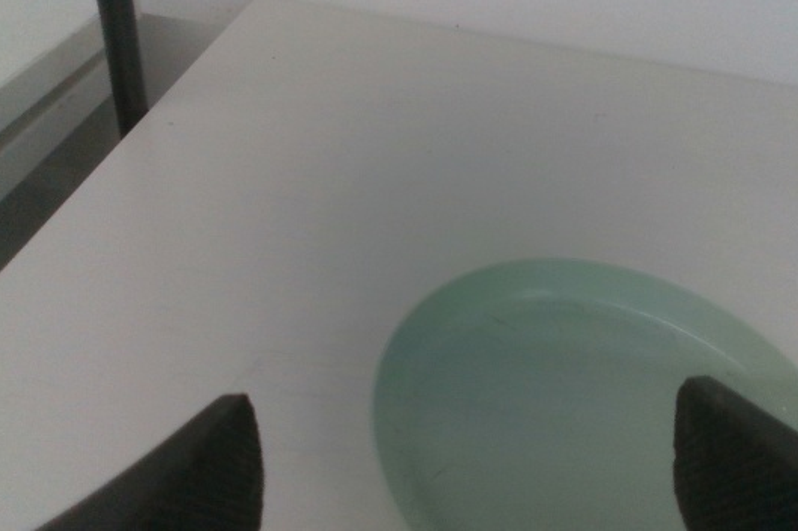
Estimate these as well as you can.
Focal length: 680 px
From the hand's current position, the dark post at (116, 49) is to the left.
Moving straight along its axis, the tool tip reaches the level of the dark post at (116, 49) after 289 millimetres.
